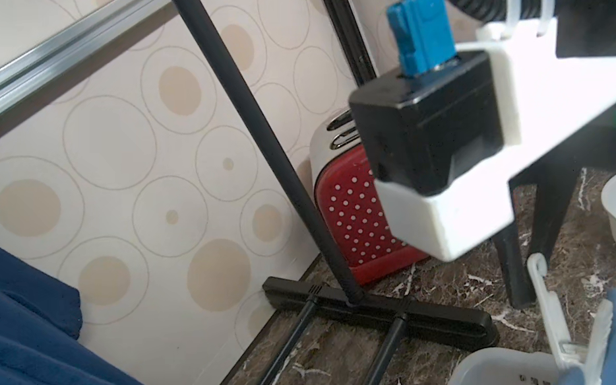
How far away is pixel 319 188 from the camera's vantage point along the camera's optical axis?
0.594 meters

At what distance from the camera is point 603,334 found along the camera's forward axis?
17.9 cm

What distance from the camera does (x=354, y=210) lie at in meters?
0.601

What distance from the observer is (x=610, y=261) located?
0.479 m

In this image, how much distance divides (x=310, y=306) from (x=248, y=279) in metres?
0.137

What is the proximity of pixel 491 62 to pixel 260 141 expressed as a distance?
39.2 centimetres

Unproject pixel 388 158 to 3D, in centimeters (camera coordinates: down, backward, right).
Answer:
(-0.7, -11.0, 2.1)

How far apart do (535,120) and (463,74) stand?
0.025 meters

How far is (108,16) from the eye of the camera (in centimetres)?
57.5

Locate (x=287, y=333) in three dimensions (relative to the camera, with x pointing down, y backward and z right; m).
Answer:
(0.189, -0.626, -0.025)

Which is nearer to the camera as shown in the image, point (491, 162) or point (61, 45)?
point (491, 162)

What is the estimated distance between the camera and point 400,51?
10.5 cm

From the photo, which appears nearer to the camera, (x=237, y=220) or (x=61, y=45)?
(x=61, y=45)

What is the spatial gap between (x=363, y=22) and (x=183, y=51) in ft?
1.088

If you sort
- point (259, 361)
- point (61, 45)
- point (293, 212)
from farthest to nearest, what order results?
1. point (293, 212)
2. point (259, 361)
3. point (61, 45)

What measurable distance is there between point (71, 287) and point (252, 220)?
0.276 meters

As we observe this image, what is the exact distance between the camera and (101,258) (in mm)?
602

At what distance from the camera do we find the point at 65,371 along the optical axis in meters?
0.199

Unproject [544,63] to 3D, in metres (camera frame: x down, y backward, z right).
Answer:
(-0.031, -0.109, 0.061)

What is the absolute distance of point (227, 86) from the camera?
1.509 feet

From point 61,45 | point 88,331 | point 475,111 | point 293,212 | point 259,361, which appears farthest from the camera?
point 293,212

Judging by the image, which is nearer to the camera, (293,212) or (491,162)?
(491,162)

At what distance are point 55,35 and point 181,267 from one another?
0.290 metres
